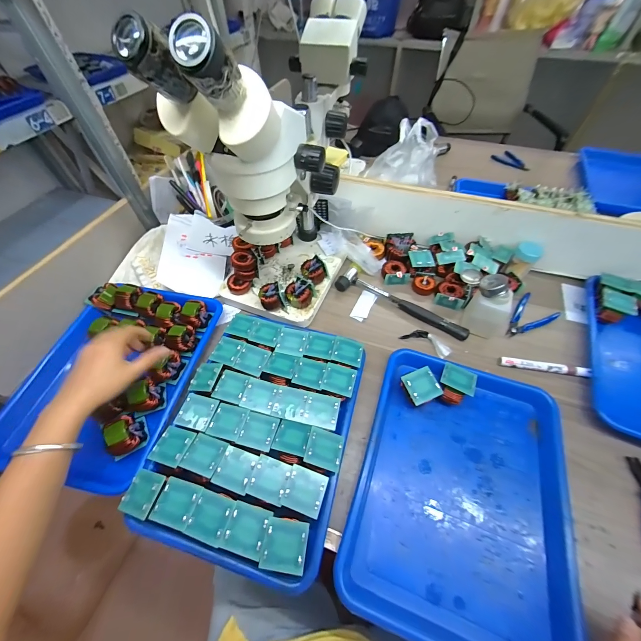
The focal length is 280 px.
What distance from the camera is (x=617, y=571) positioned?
0.325 meters

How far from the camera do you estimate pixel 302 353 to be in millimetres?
450

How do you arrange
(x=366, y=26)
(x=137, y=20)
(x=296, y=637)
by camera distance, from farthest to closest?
1. (x=366, y=26)
2. (x=296, y=637)
3. (x=137, y=20)

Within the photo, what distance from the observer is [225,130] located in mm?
276

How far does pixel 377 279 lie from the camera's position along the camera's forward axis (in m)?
0.613

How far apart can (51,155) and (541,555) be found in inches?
78.19

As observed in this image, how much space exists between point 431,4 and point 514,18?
50.1cm

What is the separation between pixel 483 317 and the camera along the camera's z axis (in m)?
0.489

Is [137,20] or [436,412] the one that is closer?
[137,20]

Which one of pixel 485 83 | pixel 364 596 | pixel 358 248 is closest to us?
pixel 364 596

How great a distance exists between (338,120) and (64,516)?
4.652ft

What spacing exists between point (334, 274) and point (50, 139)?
1.481 meters

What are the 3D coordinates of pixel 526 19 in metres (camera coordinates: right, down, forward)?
(1.112, -1.625, 1.515)

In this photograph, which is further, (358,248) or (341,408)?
(358,248)

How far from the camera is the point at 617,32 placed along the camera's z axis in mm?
1493

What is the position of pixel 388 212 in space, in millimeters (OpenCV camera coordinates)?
(148, -233, 608)

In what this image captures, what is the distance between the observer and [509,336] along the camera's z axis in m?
0.528

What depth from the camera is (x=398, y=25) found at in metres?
1.805

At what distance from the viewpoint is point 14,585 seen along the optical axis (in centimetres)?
26.8

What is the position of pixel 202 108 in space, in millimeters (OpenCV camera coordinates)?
(-122, -220, 291)

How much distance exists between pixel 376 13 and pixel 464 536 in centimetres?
233.0

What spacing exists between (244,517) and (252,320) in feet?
0.927
